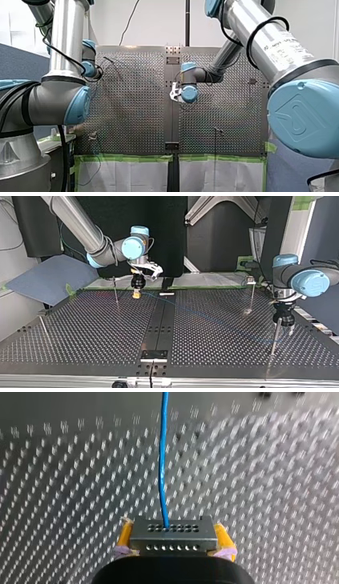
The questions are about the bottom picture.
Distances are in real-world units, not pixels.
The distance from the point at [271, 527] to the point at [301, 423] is thirteen centimetres.
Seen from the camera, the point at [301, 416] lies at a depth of twenty-three centimetres.
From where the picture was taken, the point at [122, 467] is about twenty-eight centimetres away.
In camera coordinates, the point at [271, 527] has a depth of thirty-one centimetres.
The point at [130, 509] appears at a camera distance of thirty-one centimetres.
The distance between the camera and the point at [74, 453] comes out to twenty-seven centimetres.
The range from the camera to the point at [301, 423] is twenty-four centimetres.
